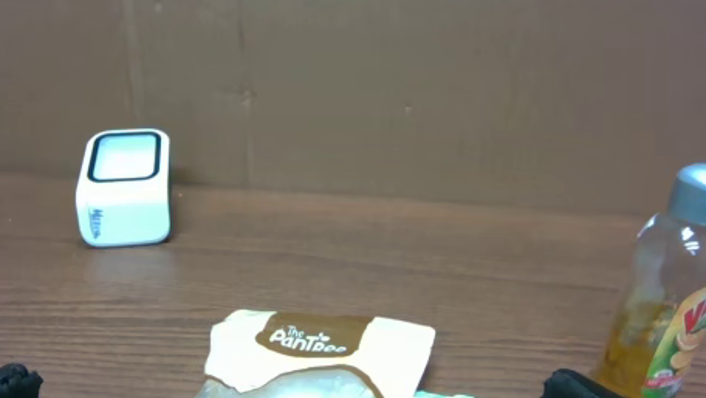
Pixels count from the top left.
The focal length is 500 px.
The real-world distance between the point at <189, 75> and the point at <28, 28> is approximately 215 mm.
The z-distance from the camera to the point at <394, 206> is 610 mm.
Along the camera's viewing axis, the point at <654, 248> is 298 mm out.
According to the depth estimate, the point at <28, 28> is 586 mm from the camera.
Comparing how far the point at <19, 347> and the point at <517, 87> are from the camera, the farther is the point at <517, 87>.
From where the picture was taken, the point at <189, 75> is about 591 mm away.
